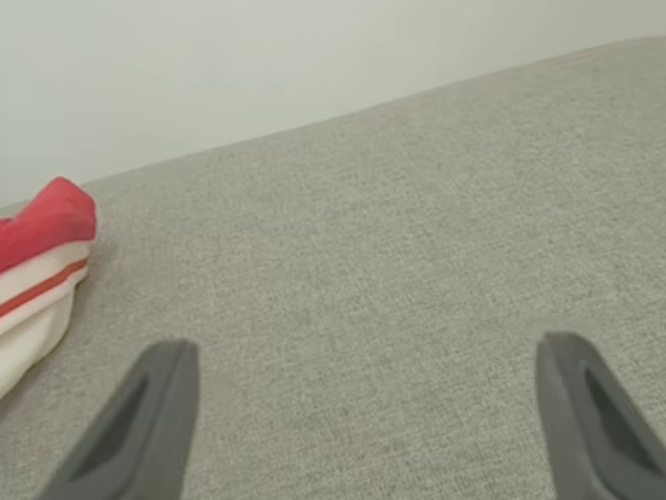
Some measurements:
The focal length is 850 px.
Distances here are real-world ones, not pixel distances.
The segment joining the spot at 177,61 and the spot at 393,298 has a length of 38.6 cm.
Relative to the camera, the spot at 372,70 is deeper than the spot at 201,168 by 19.8 cm.
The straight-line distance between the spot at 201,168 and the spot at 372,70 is 23.9 cm.
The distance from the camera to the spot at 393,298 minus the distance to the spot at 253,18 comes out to -32.8 cm.
